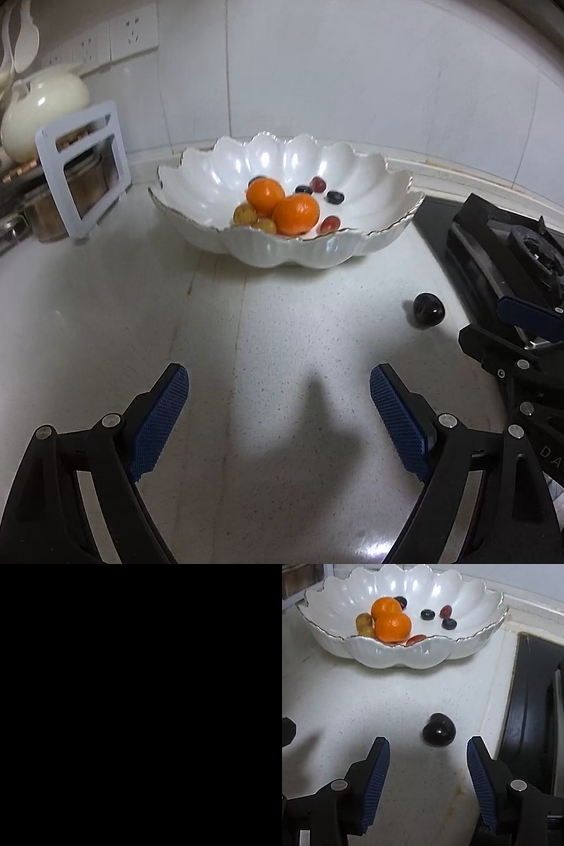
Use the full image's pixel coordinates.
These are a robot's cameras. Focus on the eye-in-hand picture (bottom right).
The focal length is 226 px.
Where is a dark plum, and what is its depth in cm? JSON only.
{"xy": [438, 728], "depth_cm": 18.1}
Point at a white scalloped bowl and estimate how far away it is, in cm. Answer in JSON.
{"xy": [388, 658], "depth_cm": 21.0}
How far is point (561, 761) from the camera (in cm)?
16.4
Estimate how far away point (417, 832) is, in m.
0.134
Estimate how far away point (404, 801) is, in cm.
15.2
